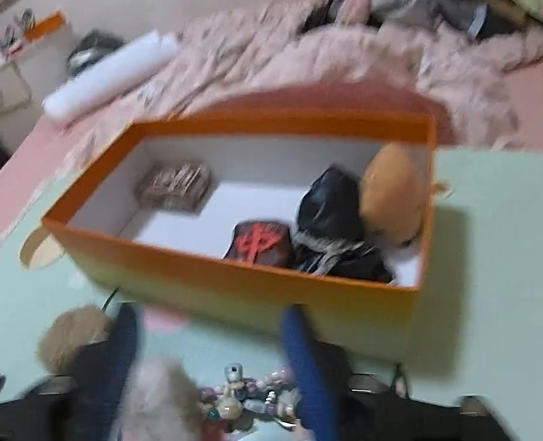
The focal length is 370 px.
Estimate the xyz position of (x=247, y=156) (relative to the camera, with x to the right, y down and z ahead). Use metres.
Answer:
(-0.019, -0.051, 0.292)

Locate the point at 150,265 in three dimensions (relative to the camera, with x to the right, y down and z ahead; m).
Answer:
(-0.069, 0.026, 0.202)

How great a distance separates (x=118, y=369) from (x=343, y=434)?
0.054 metres

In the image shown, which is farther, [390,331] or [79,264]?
[79,264]

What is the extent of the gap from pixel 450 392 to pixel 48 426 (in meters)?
0.183

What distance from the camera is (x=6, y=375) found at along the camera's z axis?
0.719 ft

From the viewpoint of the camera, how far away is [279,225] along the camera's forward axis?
23.9 cm

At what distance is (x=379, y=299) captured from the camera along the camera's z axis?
0.468 feet

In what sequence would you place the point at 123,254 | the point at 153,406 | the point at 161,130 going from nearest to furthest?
1. the point at 153,406
2. the point at 123,254
3. the point at 161,130

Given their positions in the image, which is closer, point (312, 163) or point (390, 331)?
point (390, 331)

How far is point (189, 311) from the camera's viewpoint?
0.236m

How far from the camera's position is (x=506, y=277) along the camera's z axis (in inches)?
8.12

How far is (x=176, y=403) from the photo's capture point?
150mm

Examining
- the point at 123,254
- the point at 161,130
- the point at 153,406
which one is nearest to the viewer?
the point at 153,406

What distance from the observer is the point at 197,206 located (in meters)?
0.310

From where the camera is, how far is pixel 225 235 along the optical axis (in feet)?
0.926

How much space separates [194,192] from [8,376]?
22.2 cm

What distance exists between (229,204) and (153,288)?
4.08 inches

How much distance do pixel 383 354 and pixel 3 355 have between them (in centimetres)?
29.3

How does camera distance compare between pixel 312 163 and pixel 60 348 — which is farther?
pixel 312 163

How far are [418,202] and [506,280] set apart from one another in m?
0.082

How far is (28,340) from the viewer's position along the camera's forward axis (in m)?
0.246

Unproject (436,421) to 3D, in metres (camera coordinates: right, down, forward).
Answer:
(0.038, 0.044, 0.067)
